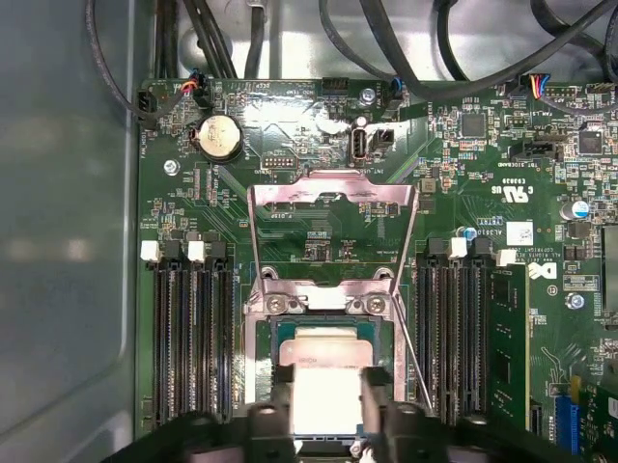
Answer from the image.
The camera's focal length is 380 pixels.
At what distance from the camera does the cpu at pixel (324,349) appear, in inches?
About 6.8 in.
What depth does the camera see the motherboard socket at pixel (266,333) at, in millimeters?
Somewhere near 182 mm.
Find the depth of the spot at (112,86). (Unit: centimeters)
Around 15.3 cm.
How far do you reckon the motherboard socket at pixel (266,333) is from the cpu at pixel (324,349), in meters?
I get 0.029 m.
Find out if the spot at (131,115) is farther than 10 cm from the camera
yep
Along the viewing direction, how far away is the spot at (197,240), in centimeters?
Somewhere near 18.4 cm.
